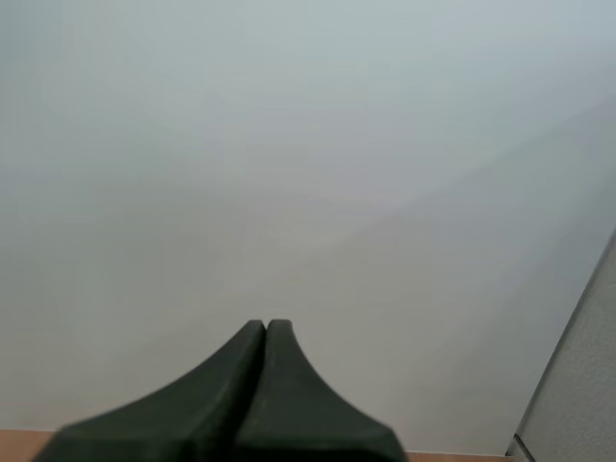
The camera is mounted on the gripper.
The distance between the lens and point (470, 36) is 0.385m.
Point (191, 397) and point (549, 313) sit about 0.594m from each other.
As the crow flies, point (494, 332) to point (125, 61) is 0.583m.
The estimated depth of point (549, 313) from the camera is 0.528m.
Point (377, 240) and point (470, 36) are 0.246m apart.
